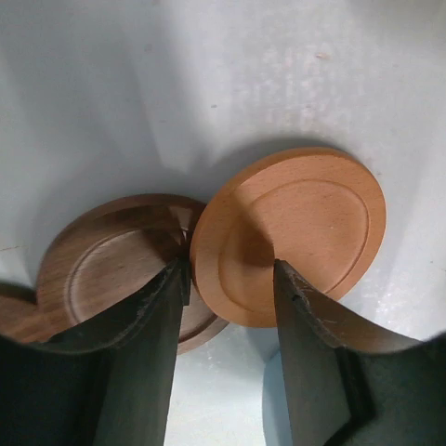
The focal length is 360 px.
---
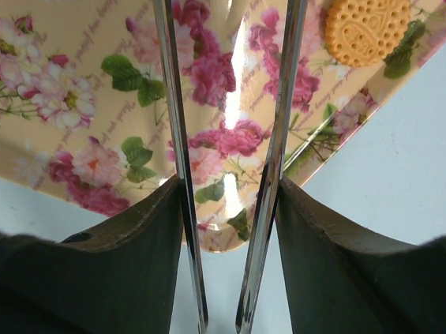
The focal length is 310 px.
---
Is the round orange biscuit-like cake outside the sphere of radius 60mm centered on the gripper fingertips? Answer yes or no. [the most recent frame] yes
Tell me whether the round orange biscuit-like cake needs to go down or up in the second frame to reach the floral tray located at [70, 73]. down
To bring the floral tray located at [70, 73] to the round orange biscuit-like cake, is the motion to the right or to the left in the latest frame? right
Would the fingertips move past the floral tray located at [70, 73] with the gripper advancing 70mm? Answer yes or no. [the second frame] yes
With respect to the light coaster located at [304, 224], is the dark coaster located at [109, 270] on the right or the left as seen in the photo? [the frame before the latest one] left
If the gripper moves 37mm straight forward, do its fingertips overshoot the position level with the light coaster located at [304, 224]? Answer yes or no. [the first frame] yes
